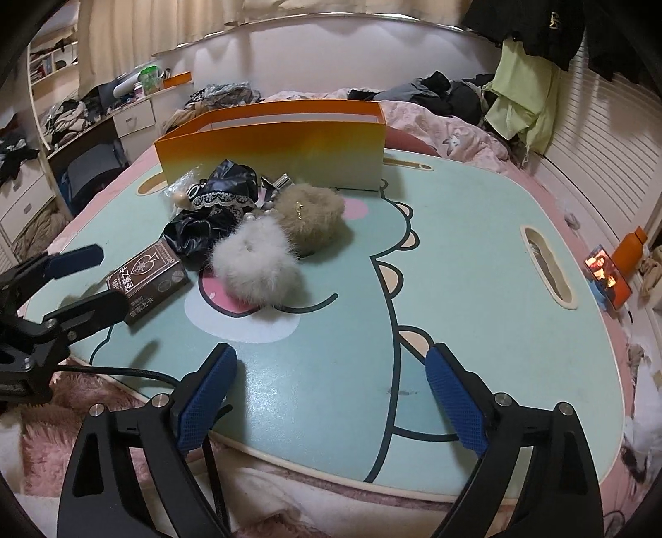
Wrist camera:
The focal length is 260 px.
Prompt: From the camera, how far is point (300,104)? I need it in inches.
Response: about 10.5 inches

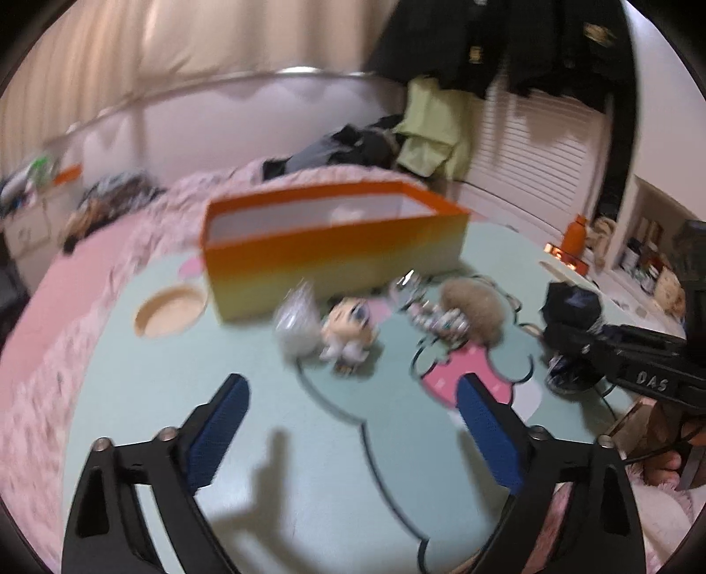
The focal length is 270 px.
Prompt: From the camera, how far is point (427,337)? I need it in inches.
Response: about 7.6 inches

